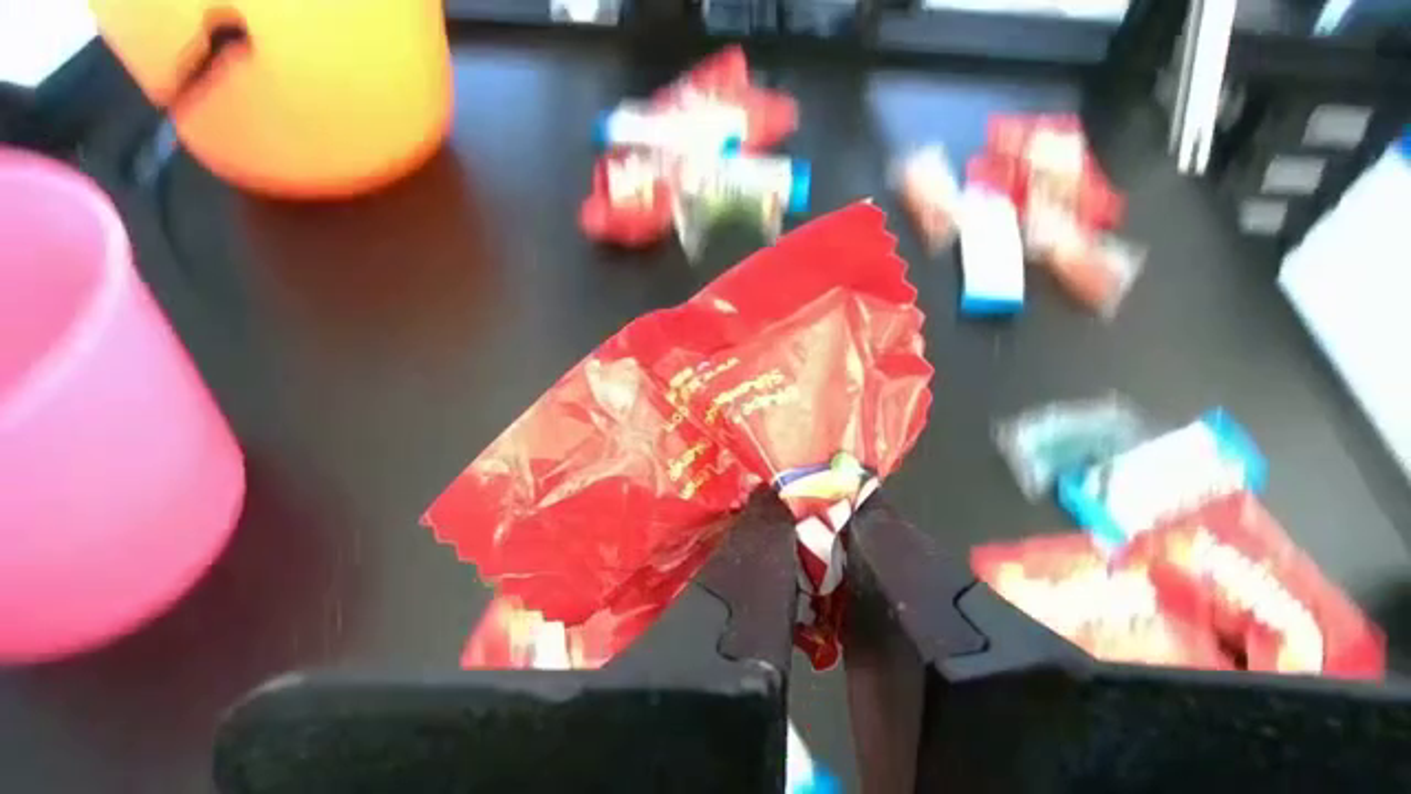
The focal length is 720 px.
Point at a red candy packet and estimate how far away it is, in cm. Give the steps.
Pixel: (757, 387)
Edges: (481, 571), (917, 312)
Size in pixels = sqrt((917 - 481)**2 + (571 - 312)**2) = 507 px
Actual size ~ 7.3 cm
Depth = focal length * actual size / size in pixels = 720 * 7.3 / 507 = 10.4 cm
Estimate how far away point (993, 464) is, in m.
0.324
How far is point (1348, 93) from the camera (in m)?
0.533
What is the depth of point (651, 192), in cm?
39.1
